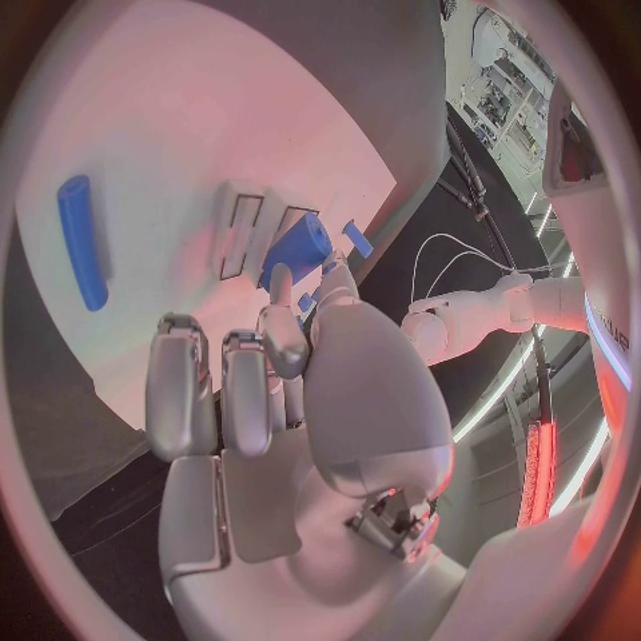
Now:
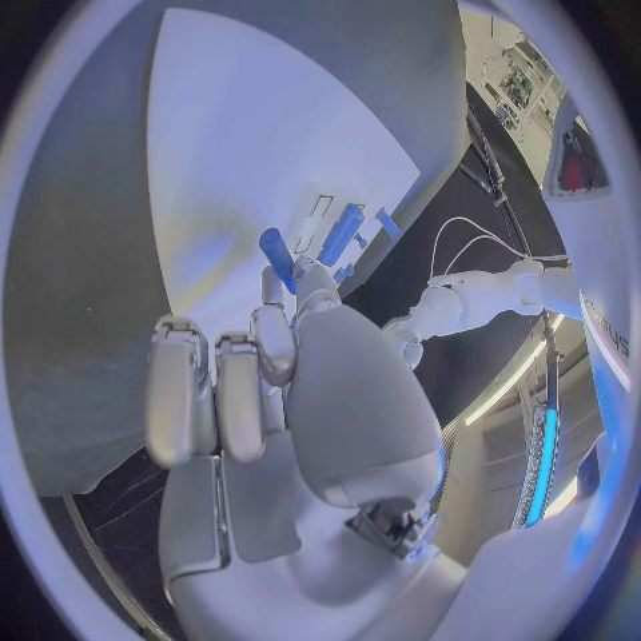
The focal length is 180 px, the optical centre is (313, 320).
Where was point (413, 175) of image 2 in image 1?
[389, 185]
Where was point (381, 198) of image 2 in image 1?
[348, 206]
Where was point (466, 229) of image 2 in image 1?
[448, 245]
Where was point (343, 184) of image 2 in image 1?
[286, 182]
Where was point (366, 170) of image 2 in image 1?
[320, 164]
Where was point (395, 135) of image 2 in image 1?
[360, 120]
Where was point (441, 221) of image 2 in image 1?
[421, 239]
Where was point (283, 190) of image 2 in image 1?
[181, 189]
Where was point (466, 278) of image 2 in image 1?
[451, 300]
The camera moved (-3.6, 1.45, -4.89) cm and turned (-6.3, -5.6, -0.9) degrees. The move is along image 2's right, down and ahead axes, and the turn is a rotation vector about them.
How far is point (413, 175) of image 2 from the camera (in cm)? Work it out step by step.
Match in image 1: (389, 185)
Lens distortion: too large to triangulate
Estimated depth ~ 24.6 cm
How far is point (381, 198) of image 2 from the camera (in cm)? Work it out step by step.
Match in image 1: (348, 206)
Lens distortion: too large to triangulate
Estimated depth ~ 23.0 cm
